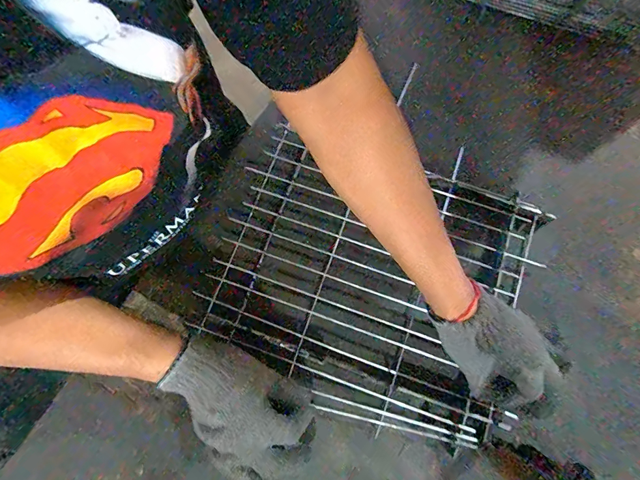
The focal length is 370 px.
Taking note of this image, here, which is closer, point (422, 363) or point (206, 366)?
point (206, 366)

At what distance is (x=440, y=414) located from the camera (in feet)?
1.33

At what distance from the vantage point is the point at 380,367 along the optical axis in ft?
1.39

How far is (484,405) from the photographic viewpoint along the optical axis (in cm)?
40.1

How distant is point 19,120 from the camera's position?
182mm

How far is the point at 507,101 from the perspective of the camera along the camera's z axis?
661 millimetres

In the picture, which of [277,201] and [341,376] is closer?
[341,376]

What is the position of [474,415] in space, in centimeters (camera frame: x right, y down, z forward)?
(16.9, 19.1, 39.9)

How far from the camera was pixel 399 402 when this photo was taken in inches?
16.14

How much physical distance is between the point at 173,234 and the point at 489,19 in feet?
1.89

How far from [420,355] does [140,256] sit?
318 millimetres

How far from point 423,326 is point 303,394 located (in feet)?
0.53

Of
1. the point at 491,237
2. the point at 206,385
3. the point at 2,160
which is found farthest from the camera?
the point at 491,237

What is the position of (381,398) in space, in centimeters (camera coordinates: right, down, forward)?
(7.0, 17.9, 41.2)

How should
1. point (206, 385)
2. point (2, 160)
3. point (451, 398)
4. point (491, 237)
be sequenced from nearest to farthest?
point (2, 160)
point (206, 385)
point (451, 398)
point (491, 237)

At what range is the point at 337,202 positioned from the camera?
18.62 inches

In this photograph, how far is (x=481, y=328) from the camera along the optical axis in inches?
13.82

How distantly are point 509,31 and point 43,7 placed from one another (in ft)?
2.08

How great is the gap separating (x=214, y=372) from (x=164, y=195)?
0.577 ft

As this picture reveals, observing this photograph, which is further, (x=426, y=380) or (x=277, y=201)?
(x=277, y=201)

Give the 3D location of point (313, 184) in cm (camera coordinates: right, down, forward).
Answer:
(-0.8, -7.4, 48.2)

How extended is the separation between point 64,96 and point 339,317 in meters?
0.34

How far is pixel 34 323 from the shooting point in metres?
0.31
